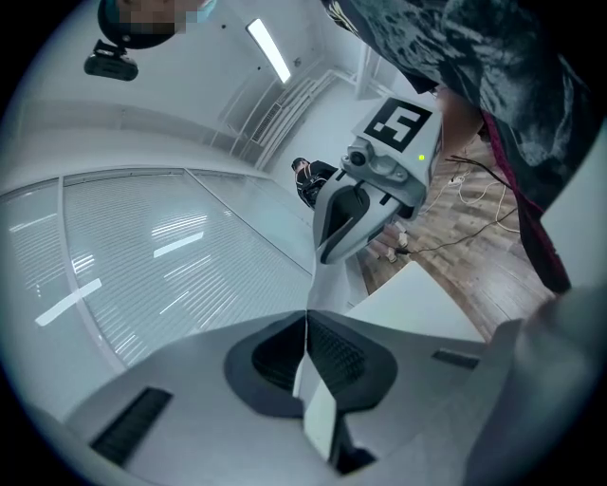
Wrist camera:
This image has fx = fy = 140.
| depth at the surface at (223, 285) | 54.8 centimeters |
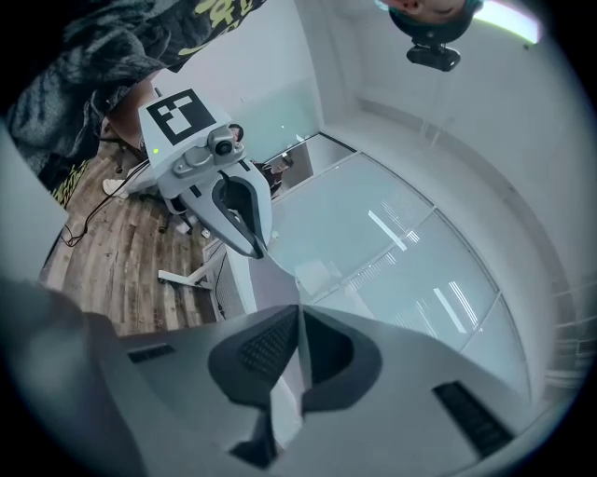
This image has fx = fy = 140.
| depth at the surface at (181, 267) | 92.5 centimeters |
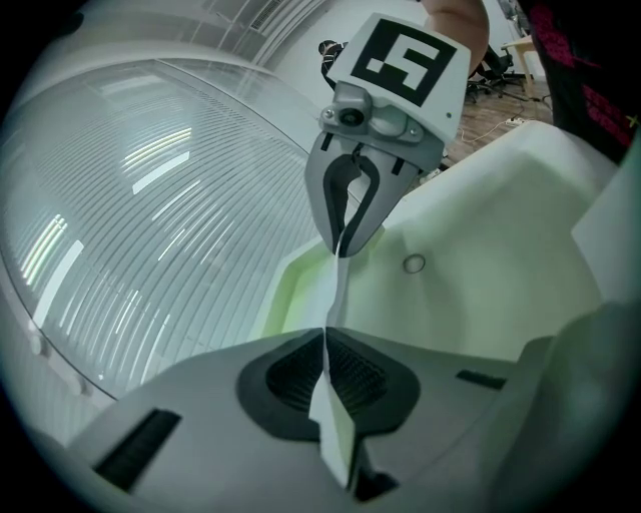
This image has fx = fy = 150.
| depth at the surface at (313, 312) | 23.0 centimeters |
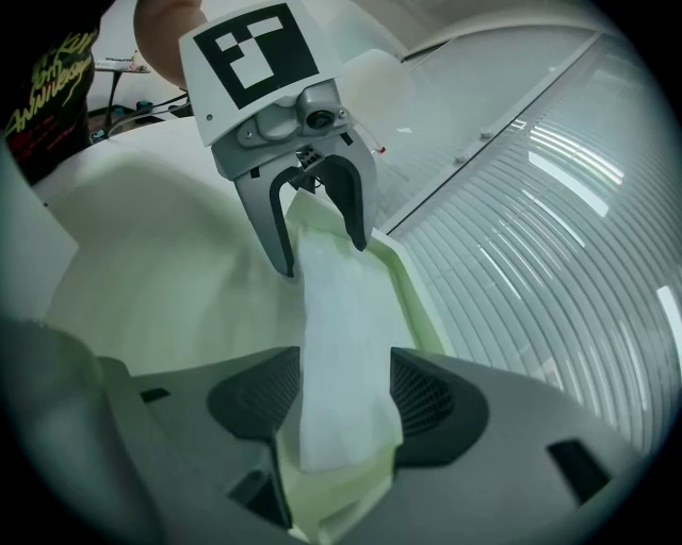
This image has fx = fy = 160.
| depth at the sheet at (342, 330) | 16.4 centimeters |
